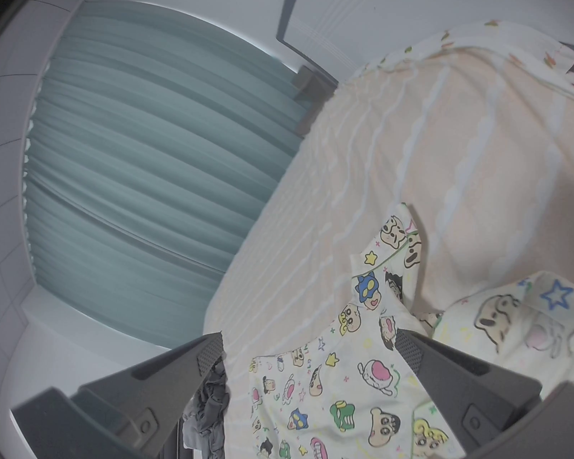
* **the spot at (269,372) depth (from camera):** 36.4 centimeters.
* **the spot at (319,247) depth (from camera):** 41.2 centimeters.
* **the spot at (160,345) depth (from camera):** 195.0 centimeters.
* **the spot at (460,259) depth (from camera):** 13.6 centimeters.
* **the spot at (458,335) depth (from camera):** 10.1 centimeters.
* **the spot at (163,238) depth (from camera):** 142.3 centimeters.
